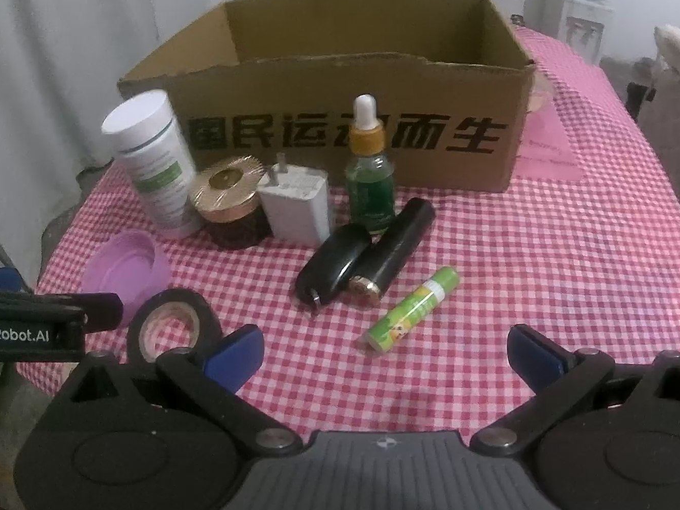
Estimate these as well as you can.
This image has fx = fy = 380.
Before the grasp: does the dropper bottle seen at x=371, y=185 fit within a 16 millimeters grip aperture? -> No.
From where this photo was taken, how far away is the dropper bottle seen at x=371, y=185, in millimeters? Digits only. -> 223
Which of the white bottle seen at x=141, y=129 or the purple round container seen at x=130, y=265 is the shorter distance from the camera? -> white bottle
